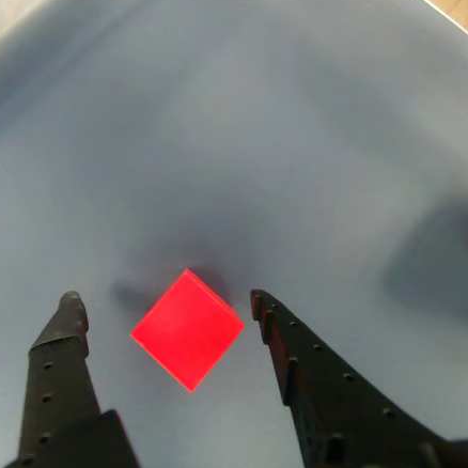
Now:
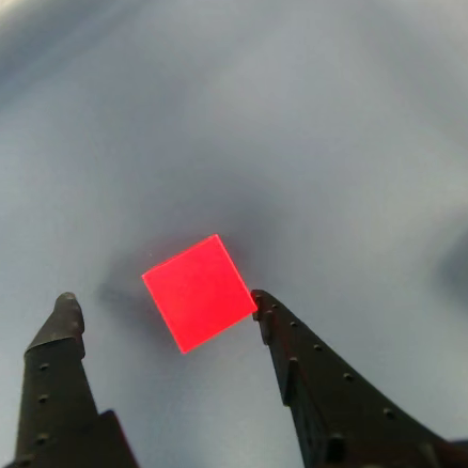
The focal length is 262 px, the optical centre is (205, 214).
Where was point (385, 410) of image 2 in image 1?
on the gripper
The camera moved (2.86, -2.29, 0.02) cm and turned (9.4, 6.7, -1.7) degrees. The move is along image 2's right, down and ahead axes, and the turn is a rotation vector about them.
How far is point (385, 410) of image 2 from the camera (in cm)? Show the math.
In image 1: it moves with the camera, so can't triangulate
Depth by eye ≈ 6.3 cm
